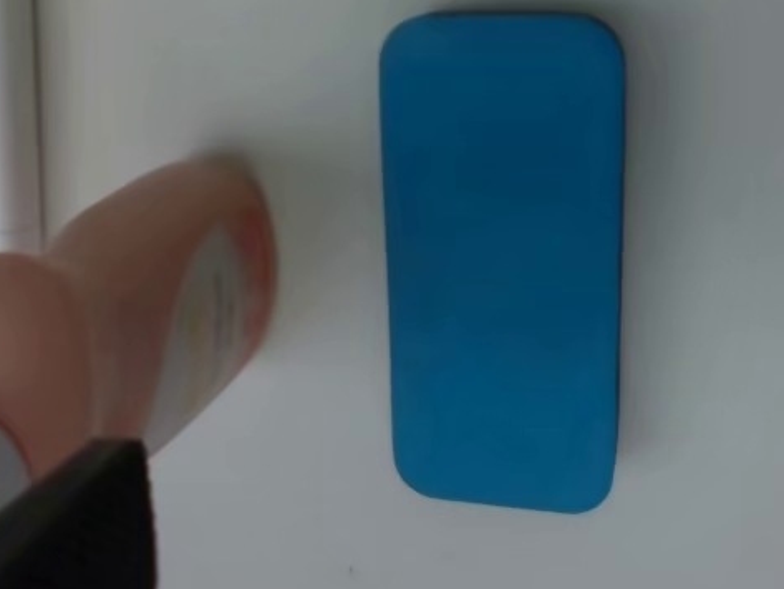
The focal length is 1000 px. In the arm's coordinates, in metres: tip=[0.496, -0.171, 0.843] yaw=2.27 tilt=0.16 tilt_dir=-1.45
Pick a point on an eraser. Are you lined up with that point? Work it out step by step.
Eraser: pixel (503, 254)
Going straight down, the gripper lands at: (537, 243)
Gap right in the picture ≈ -0.007 m
Gap up in the picture ≈ -0.003 m
Picture right, in the arm's axes = (cos(yaw), sin(yaw)) = (cos(2.27), sin(2.27)) = (-0.644, 0.765)
Picture up, in the arm's axes = (-sin(yaw), cos(yaw)) = (-0.765, -0.644)
Move = gap right × picture right + gap up × picture up = -0.007 × (-0.644, 0.765) + (-0.003) × (-0.765, -0.644) = (0.007, -0.003) m
New position = tip + move = (0.496, -0.171) + (0.007, -0.003) = (0.503, -0.174) m
Distance to move = √(0.007² + (-0.003)²) = 0.008 m
Lined up (within 0.02 m)? 0.008 < 0.02, so yes
